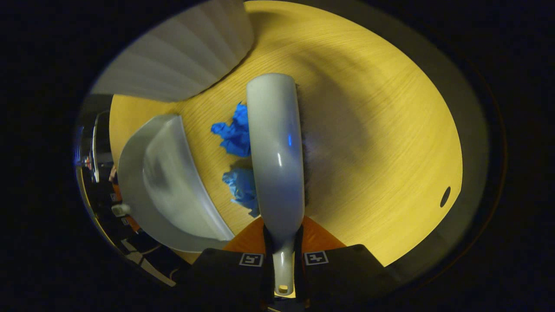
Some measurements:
<question>Which is closer to the camera if you compare the point at (353, 248) and the point at (241, 118)? Answer in JSON.</question>
<answer>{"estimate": "point at (353, 248)"}</answer>
<question>what is the distance from camera to the point at (368, 140) minus the distance to the point at (256, 239)
(Unit: mm) Answer in JSON.</question>
<answer>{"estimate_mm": 23}</answer>
<question>Tell me how far into the scene the point at (334, 164) sits, measured from the camera. (Unit: mm) Answer in JSON.</question>
<answer>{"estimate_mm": 127}</answer>
<question>Where along the depth axis is the point at (308, 251), counting from the camera, in mm? Answer in JSON.</question>
<answer>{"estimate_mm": 73}</answer>
<question>distance from camera to the point at (381, 159), in mm? Answer in JSON.</question>
<answer>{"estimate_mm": 118}</answer>
<question>Distance between the point at (256, 239) and the point at (381, 159) please
(Unit: mm) Answer in JSON.</question>
<answer>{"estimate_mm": 144}</answer>
<question>Estimate the true distance between the point at (308, 251) and the point at (334, 164). (Unit: mm) Answer in JSON.</question>
<answer>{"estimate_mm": 90}</answer>
<question>Distance of the point at (241, 118) relative to the point at (368, 140), in mm? Answer in JSON.</question>
<answer>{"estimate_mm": 120}</answer>
